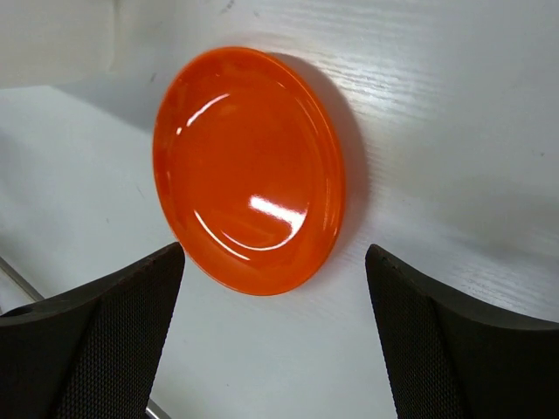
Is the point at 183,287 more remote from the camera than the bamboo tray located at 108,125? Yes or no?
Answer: I don't see a bamboo tray.
Is it the orange plate located at 247,170 or the point at 390,363 that's closer to the camera? Tell me briefly.
Answer: The point at 390,363, I think.
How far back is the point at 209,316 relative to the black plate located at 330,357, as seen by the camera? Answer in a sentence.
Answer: I can't tell, because I don't see any black plate.
